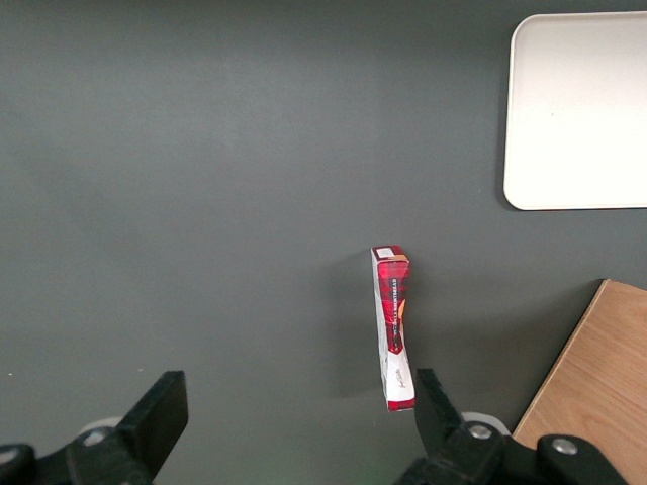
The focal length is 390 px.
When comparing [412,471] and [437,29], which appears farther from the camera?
[437,29]

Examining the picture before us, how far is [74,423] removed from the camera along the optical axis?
0.649m

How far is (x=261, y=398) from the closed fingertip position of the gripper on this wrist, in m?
0.521

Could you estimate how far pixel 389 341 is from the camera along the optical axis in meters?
0.505

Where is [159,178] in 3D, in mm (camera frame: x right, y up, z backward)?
(-248, 103, -579)

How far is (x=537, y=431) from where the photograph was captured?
0.585 meters

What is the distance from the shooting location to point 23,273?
606mm

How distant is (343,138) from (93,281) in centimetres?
44.2

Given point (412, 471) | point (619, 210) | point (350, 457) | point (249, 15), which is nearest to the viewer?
point (412, 471)

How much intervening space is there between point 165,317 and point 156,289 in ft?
0.156

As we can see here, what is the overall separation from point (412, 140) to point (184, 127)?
33.2 cm

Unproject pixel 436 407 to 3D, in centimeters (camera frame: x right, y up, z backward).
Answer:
(3.3, -4.8, -11.7)

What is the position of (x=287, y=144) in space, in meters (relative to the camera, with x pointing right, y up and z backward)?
(-0.056, 0.149, -0.570)

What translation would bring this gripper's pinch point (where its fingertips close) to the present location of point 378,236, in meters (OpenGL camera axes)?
(0.091, 0.069, -0.428)

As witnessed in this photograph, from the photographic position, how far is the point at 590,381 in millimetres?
537

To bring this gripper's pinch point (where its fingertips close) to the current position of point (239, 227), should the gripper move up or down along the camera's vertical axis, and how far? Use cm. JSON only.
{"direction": "up", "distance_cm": 8.2}

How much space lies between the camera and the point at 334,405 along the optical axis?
63.9cm

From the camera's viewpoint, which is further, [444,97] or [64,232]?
[64,232]

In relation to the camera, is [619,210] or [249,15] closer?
[249,15]

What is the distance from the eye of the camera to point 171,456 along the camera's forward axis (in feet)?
2.156

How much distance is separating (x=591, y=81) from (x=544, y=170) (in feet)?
0.444

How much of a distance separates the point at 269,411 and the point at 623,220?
2.046 ft

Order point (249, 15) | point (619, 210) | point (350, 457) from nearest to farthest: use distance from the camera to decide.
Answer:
point (249, 15) → point (619, 210) → point (350, 457)

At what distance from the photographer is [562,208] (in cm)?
58.0

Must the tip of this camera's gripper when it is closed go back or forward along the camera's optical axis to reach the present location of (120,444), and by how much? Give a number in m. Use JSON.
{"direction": "back", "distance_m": 0.062}

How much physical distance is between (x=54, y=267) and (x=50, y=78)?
27.8 centimetres

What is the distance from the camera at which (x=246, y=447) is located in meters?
0.653
